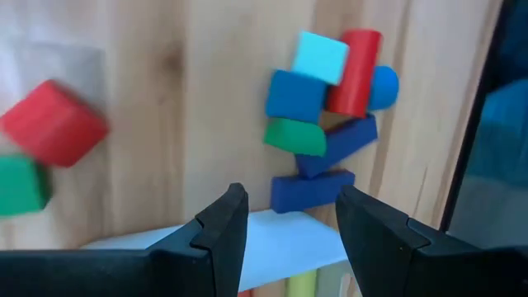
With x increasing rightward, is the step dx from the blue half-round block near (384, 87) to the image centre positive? no
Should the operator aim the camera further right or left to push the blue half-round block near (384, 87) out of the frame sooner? left
